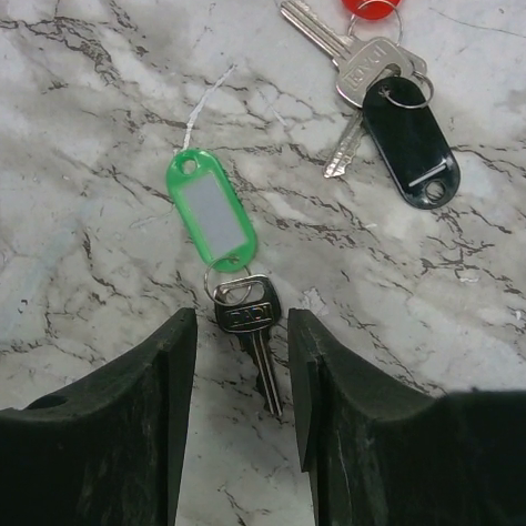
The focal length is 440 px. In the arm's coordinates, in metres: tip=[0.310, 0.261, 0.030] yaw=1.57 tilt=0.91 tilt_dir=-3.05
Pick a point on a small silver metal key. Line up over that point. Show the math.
Small silver metal key: at (246, 311)
Spot straight below the gripper: (246, 313)
Error right in the image ≈ 0.000 m
Error up in the image ≈ 0.001 m
Image right, in the arm's axes = (cos(yaw), sin(yaw)) = (cos(1.57), sin(1.57)) = (0.001, 1.000)
Image up, in the arm's axes = (-sin(yaw), cos(yaw)) = (-1.000, 0.001)
Move = error right × image right + error up × image up = 0.000 × (0.001, 1.000) + 0.001 × (-1.000, 0.001) = (-0.001, 0.000) m
Goal = tip + move = (0.310, 0.261) + (-0.001, 0.000) = (0.309, 0.261) m
Distance to move = √((-0.001)² + 0.000²) = 0.001 m
Lined up already (within 0.02 m)? 0.001 < 0.02, so yes
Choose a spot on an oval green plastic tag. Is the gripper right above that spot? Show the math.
Oval green plastic tag: at (210, 222)
Spot straight below the gripper: (246, 313)
Error right in the image ≈ -0.013 m
Error up in the image ≈ 0.034 m
Image right, in the arm's axes = (cos(yaw), sin(yaw)) = (cos(1.57), sin(1.57)) = (0.001, 1.000)
Image up, in the arm's axes = (-sin(yaw), cos(yaw)) = (-1.000, 0.001)
Move = error right × image right + error up × image up = -0.013 × (0.001, 1.000) + 0.034 × (-1.000, 0.001) = (-0.034, -0.013) m
Goal = tip + move = (0.310, 0.261) + (-0.034, -0.013) = (0.276, 0.248) m
Distance to move = √((-0.034)² + (-0.013)²) = 0.036 m
Lined up (within 0.02 m)? 0.036 ≥ 0.02, so no
